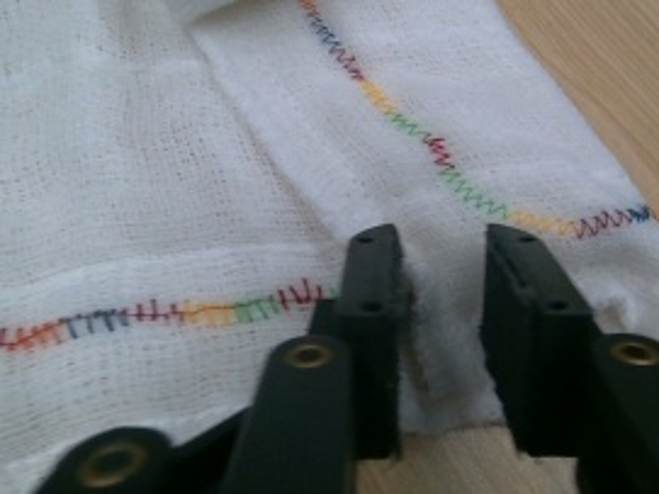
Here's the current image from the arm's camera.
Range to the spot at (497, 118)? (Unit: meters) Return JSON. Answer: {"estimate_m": 0.112}
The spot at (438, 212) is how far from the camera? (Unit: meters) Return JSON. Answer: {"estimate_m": 0.097}
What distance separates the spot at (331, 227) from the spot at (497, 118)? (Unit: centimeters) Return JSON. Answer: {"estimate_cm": 4.6}
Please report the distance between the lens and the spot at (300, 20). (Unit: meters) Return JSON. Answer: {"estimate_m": 0.124}
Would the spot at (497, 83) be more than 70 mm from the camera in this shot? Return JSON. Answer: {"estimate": true}
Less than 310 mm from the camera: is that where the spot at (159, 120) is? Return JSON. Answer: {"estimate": true}
